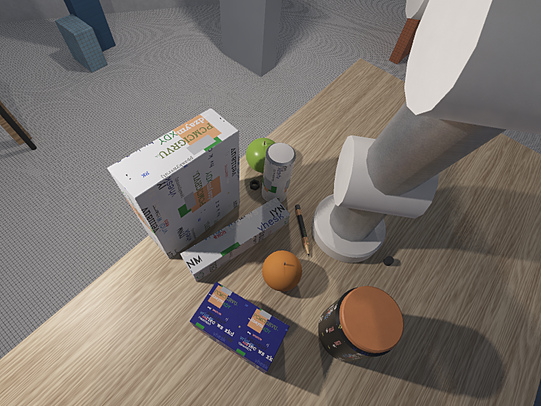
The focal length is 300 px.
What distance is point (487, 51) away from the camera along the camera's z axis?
0.559 feet

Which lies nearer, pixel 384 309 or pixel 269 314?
pixel 384 309

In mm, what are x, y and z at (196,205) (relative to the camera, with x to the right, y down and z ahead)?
(-120, 4, 490)

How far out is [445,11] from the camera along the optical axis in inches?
8.29

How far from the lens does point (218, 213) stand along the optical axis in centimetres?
57.1

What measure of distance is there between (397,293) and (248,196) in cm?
33.8

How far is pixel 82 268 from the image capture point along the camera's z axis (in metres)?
1.332

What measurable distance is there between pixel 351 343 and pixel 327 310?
83 mm

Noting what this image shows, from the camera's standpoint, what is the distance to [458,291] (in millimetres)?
560

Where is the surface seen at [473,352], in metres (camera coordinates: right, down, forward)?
(0.340, 0.250, 0.509)

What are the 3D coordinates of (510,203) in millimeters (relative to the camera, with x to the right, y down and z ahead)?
(537, 1, 676)

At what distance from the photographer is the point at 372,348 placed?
374 mm

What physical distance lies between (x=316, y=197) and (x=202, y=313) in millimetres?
331

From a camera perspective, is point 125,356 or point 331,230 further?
point 331,230

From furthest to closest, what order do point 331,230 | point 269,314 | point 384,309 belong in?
1. point 331,230
2. point 269,314
3. point 384,309

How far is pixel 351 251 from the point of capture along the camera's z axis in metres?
0.546

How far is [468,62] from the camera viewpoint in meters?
0.176

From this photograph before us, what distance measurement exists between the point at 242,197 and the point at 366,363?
370 millimetres

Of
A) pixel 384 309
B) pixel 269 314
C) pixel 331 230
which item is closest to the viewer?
pixel 384 309

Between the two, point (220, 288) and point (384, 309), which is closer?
point (384, 309)

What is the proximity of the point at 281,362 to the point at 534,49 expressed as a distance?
47.4 cm

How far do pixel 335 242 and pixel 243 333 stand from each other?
9.07 inches

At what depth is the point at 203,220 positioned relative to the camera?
1.782 feet
